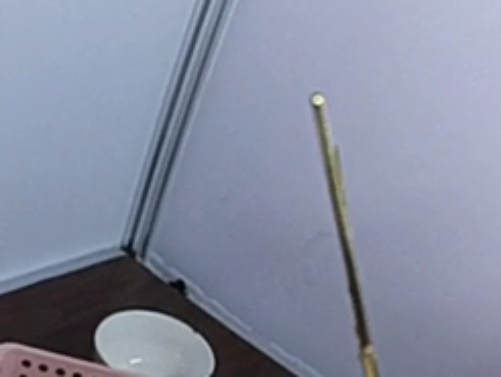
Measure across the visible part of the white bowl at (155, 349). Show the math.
True size: about 11.9 cm
Edge pixels: (95, 329), (215, 363)
Size in pixels = sqrt((215 - 95)^2 + (363 - 329)^2) = 125 px
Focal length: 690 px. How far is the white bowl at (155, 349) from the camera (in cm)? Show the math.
Depth = focal length * true size / size in pixels = 690 * 11.9 / 125 = 65.7 cm
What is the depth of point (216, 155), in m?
0.861
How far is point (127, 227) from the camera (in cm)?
92.5
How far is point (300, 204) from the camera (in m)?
0.814
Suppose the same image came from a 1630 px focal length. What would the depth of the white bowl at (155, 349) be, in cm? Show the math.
Depth = focal length * true size / size in pixels = 1630 * 11.9 / 125 = 155.2 cm
